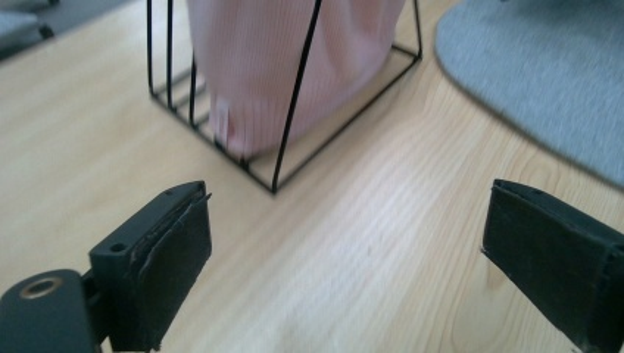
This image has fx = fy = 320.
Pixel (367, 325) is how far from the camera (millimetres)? 170 millimetres
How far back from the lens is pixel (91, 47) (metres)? 0.335 metres
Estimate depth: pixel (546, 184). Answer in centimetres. 21.3 centimetres
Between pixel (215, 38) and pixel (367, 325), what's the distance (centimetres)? 17.0 centimetres
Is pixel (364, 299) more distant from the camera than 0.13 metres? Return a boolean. true
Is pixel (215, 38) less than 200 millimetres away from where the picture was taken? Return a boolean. true
